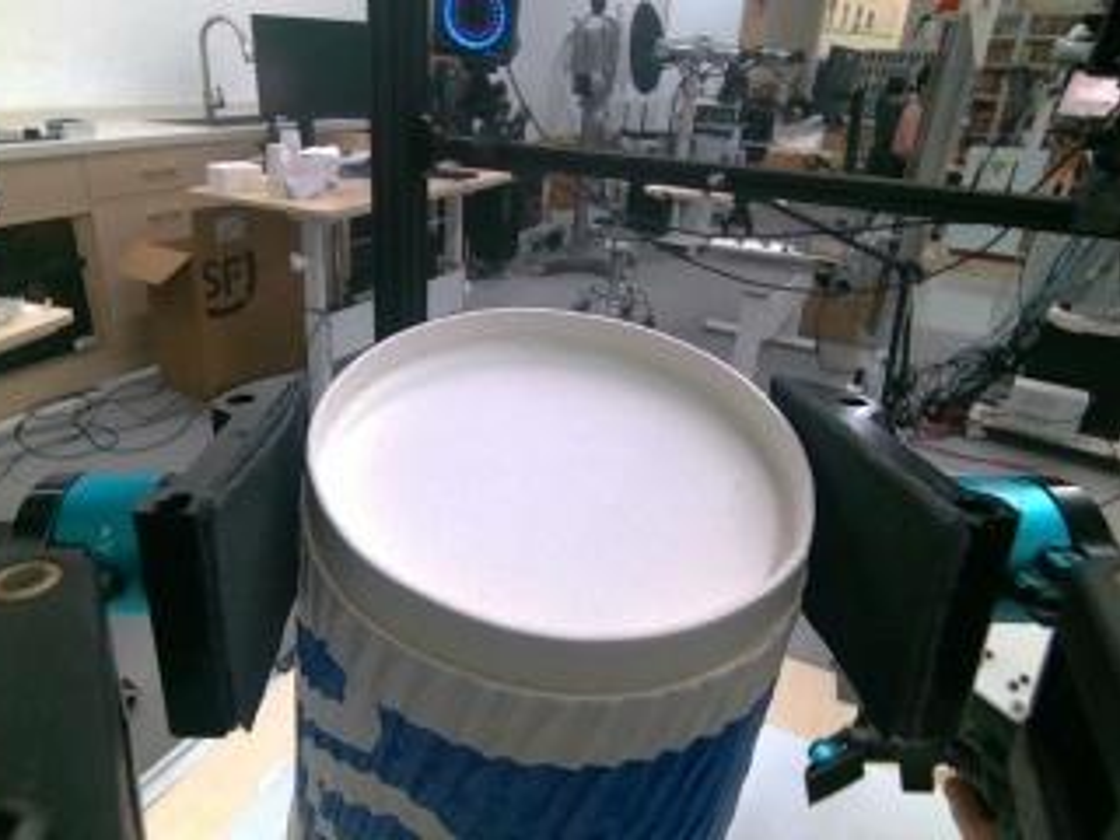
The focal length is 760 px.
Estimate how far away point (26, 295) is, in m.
2.47
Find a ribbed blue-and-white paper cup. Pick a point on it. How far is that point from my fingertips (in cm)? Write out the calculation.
Where the fingertips would meet: pixel (534, 469), depth ≈ 11.4 cm
Ribbed blue-and-white paper cup: pixel (558, 498), depth ≈ 8.8 cm
Ahead = object depth − fingertip depth = 8.8 − 11.4 = -2.6 cm
Right of the fingertips ≈ 0.1 cm
Down from the fingertips ≈ 0.2 cm
Distance = √(ahead² + right² + down²) = √((-2.6)² + 0.1² + 0.2²) = 2.6 cm
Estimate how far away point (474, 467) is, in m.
0.09
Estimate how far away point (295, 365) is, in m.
2.86
